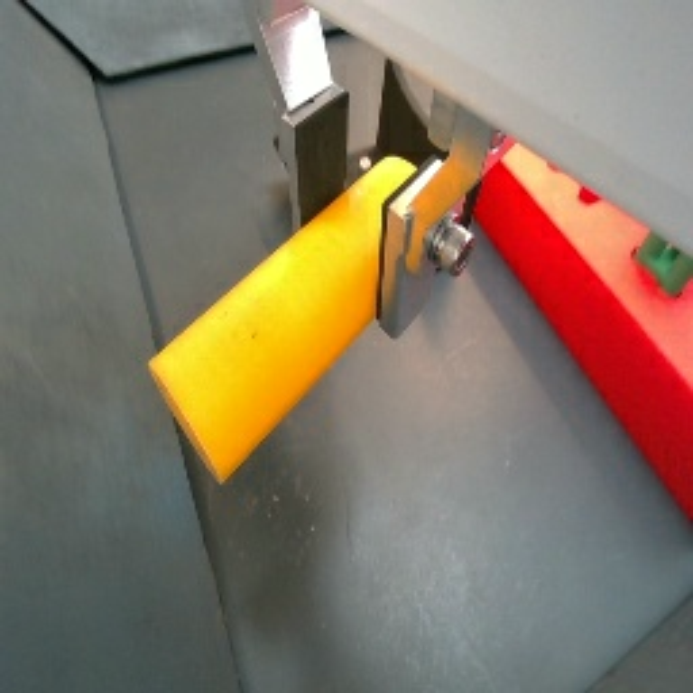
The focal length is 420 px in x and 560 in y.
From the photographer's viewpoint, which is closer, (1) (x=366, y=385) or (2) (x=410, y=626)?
(2) (x=410, y=626)

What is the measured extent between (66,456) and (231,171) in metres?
0.236

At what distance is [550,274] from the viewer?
0.972ft

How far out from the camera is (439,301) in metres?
0.311

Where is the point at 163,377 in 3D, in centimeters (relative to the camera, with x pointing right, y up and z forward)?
(-5.1, -0.7, 12.2)

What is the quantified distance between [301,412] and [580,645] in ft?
0.572

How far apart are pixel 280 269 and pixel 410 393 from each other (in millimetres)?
153

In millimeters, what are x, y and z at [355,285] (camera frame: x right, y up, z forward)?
(6, 16, 145)

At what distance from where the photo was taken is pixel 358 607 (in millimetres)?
213

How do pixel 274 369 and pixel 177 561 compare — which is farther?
pixel 177 561

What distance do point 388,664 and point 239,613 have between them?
0.246 ft

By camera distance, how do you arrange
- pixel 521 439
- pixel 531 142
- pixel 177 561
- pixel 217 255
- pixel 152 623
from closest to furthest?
1. pixel 531 142
2. pixel 152 623
3. pixel 177 561
4. pixel 521 439
5. pixel 217 255

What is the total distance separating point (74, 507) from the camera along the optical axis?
175 millimetres

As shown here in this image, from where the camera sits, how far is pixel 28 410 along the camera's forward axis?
0.600 ft

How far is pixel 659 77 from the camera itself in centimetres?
5.1

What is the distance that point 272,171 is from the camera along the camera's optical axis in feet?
1.206

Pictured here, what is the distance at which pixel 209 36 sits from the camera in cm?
43.4

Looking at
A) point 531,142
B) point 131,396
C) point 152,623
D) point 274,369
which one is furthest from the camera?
point 131,396

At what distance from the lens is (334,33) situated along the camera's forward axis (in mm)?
487

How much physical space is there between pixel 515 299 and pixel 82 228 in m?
0.305

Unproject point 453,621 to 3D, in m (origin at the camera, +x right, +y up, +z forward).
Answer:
(0.058, -0.105, 0.213)

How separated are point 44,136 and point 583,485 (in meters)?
0.401

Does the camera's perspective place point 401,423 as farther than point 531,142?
Yes
